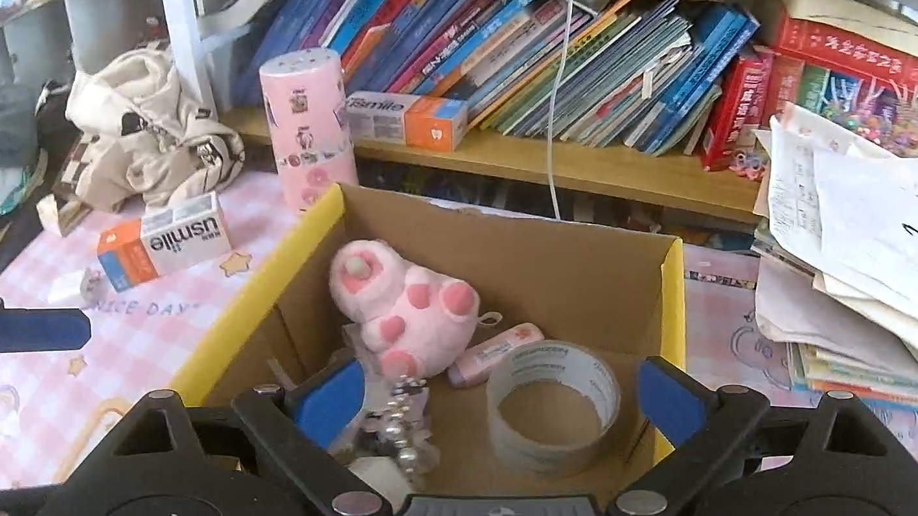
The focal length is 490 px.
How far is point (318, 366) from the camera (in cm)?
33.7
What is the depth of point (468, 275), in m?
0.34
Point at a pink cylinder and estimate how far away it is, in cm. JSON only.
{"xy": [304, 92], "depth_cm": 40.6}
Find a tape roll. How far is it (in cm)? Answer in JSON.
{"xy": [563, 364], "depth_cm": 32.4}
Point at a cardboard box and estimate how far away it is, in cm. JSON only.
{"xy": [397, 119], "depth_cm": 51.7}
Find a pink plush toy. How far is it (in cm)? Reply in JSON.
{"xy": [415, 314], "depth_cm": 30.7}
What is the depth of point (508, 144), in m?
0.54
